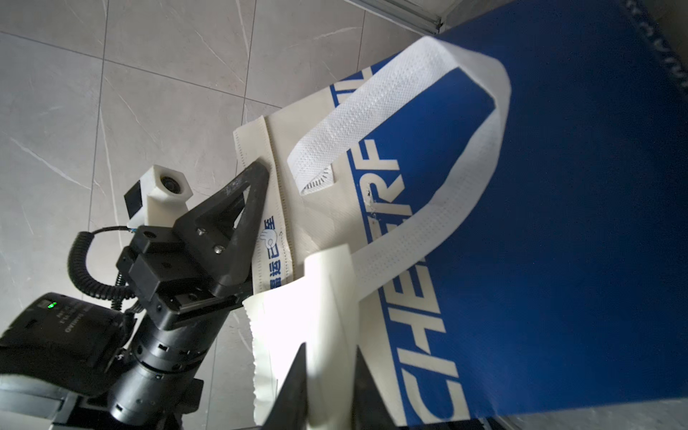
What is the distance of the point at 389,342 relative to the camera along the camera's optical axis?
0.436 ft

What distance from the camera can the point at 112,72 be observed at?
458 mm

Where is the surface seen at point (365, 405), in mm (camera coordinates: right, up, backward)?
(9, -46, -63)

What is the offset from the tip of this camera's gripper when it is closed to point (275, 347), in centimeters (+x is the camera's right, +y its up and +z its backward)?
(-3.6, -2.6, -5.5)

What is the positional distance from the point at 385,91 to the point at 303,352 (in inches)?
5.16

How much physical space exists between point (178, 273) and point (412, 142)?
16.8cm

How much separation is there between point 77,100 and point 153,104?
121 millimetres

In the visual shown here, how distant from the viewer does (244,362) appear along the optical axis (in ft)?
1.883

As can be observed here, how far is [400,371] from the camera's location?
12.9cm

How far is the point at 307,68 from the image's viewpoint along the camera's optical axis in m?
0.564

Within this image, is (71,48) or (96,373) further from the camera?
(71,48)

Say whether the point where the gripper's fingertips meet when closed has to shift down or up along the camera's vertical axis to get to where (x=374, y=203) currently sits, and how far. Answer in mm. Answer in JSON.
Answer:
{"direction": "up", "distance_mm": 58}

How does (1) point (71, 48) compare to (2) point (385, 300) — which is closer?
(2) point (385, 300)

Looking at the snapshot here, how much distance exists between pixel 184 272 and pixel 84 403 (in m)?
0.111

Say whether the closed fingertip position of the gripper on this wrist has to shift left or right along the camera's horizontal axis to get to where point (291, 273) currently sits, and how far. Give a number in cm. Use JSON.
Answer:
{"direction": "left", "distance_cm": 2.7}

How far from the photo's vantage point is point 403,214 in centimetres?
14.4

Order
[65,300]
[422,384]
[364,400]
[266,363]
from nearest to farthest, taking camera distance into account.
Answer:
[364,400], [422,384], [266,363], [65,300]

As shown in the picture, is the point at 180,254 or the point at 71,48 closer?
the point at 180,254

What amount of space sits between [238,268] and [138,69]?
1.739 ft

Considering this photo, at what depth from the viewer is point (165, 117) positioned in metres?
0.488

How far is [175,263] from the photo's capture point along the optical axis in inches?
6.46

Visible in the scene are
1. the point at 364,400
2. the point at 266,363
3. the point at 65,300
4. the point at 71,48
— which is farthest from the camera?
the point at 71,48

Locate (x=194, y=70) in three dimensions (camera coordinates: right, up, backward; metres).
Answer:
(-0.282, 0.281, -0.497)

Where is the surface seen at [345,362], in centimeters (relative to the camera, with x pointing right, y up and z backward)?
(0.4, -4.3, -7.6)

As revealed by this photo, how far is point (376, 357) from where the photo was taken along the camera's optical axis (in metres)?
0.133

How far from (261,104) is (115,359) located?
492mm

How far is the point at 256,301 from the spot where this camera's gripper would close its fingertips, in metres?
0.088
